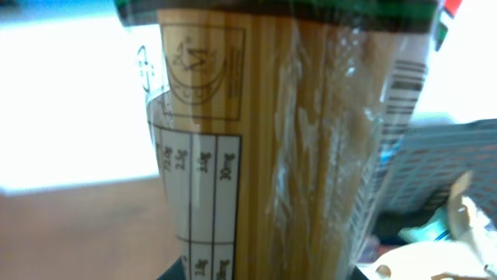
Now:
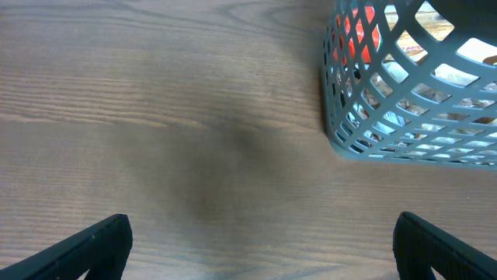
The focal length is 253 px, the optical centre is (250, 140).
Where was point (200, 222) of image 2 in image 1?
out of view
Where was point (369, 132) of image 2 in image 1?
out of view
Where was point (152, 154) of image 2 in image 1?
out of view
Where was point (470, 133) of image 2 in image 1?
out of view
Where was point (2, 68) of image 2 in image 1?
out of view
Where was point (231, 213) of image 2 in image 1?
out of view
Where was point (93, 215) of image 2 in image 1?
out of view
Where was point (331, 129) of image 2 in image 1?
out of view
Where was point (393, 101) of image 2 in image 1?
out of view
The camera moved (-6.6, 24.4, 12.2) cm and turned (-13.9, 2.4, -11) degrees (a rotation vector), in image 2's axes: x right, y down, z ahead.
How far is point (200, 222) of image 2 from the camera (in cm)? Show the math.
Same point in image 1: out of view, so can't triangulate
Estimated depth ≈ 31.6 cm
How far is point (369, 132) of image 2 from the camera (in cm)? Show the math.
Same point in image 1: out of view, so can't triangulate
Estimated depth ≈ 28.6 cm
